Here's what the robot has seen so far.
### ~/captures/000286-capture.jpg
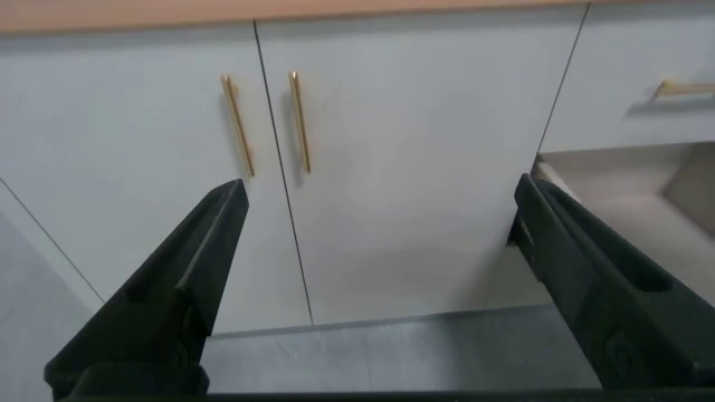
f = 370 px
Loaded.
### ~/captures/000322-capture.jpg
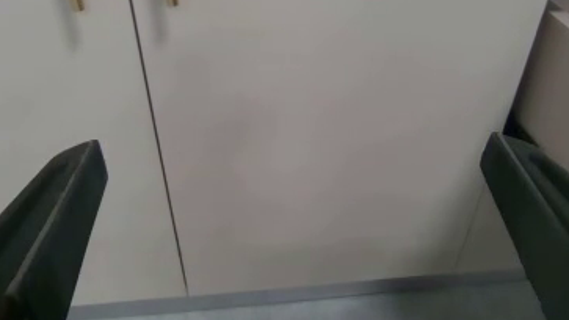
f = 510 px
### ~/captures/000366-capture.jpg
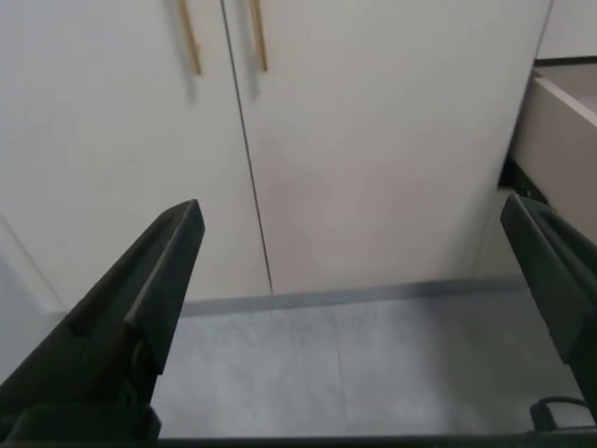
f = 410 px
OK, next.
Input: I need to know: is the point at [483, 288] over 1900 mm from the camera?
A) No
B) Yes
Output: A
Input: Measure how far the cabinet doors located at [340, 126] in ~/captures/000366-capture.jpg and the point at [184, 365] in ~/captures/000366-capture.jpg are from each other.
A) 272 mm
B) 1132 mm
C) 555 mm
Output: C
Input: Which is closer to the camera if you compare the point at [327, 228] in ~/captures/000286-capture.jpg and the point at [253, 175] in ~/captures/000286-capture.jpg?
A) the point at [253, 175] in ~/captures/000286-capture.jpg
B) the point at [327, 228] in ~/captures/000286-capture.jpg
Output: A
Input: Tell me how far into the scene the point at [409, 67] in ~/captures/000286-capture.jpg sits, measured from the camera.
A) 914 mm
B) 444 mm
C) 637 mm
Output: B
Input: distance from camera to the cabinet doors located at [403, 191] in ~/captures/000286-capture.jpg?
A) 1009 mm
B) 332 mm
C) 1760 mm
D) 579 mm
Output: D
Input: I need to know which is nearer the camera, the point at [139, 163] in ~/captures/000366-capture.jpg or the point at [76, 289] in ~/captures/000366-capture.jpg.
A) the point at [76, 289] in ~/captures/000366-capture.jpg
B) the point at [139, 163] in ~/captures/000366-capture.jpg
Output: B
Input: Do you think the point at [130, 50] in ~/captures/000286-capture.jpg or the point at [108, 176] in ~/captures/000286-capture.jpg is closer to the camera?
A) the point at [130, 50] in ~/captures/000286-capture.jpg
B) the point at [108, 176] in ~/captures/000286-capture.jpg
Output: A
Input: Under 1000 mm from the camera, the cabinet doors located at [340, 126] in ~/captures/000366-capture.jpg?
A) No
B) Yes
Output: B
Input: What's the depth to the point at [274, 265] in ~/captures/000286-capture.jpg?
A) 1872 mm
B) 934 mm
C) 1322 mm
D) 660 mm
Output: D
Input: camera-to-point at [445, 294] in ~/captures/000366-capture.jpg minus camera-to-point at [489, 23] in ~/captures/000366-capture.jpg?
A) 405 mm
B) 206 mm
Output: A
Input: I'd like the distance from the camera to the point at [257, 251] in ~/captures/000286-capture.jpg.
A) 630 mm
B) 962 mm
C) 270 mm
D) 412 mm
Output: A
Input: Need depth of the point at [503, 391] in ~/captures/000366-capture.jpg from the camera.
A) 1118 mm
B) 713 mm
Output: B
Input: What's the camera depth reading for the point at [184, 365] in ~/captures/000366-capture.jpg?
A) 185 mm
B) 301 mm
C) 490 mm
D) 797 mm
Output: D
